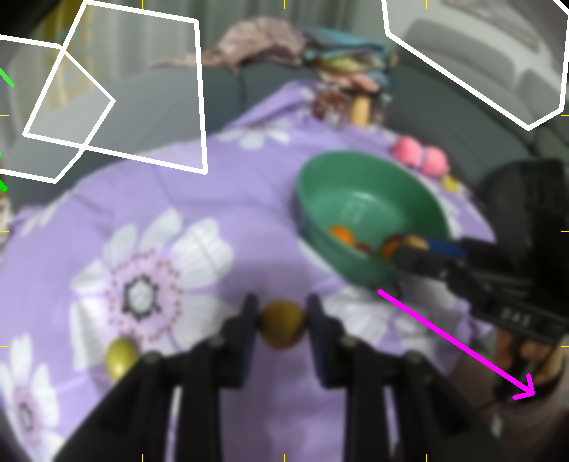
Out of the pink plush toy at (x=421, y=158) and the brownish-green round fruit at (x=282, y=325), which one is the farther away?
pink plush toy
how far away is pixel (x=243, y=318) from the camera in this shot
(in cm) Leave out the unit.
9.5
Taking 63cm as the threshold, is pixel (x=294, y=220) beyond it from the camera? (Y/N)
N
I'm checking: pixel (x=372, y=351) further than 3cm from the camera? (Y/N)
Y
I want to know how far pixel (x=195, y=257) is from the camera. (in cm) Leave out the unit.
23.2
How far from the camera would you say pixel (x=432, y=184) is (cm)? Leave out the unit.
50.0
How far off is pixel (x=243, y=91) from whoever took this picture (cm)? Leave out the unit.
50.5
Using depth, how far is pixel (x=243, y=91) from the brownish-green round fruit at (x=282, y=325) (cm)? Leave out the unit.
62.7
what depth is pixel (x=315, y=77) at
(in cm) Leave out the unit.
56.4
